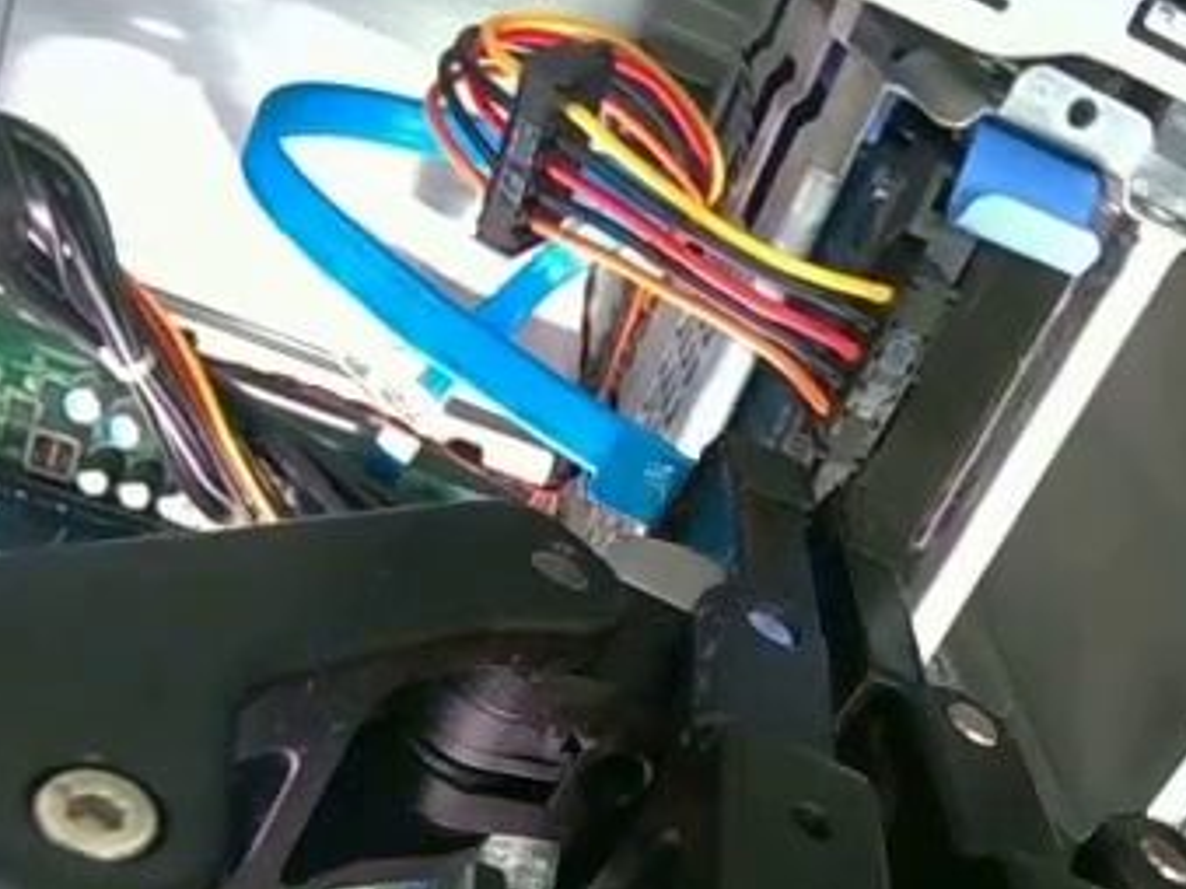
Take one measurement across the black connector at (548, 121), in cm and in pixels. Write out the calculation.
Actual span ≈ 2.6 cm
Endpoints: (496, 251), (580, 43)
Span in pixels = sqrt((580 - 496)^2 + (251 - 43)^2) = 224 px
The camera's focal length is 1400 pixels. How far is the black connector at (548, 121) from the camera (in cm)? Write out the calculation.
Distance from the camera = focal length * actual span / span in pixels = 1400 * 2.6 / 224 = 16.2 cm
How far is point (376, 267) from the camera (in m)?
0.160
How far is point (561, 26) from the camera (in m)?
0.176
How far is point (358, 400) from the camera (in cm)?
26.6
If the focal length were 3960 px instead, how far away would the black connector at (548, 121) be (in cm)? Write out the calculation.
Distance from the camera = focal length * actual span / span in pixels = 3960 * 2.6 / 224 = 46.0 cm
